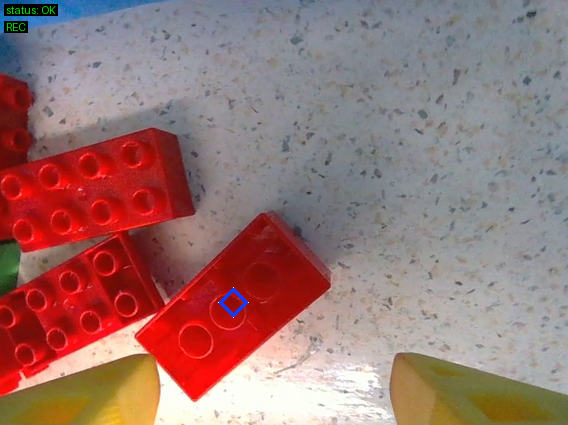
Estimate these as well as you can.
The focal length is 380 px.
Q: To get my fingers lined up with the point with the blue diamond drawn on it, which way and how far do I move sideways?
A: 0.5 in to the left
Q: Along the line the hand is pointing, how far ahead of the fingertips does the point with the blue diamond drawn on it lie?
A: 1.3 in
